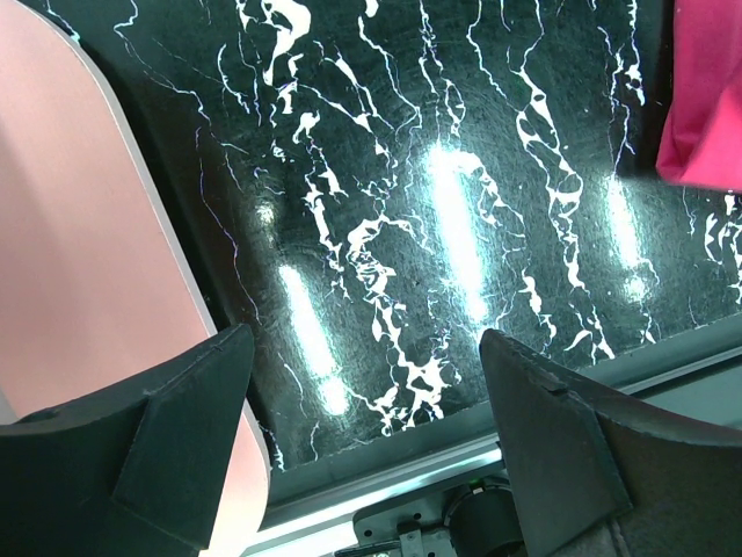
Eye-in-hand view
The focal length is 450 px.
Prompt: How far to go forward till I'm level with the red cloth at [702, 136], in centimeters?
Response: 17.3 cm

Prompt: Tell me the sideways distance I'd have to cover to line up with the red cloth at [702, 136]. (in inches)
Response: 8.2 in right

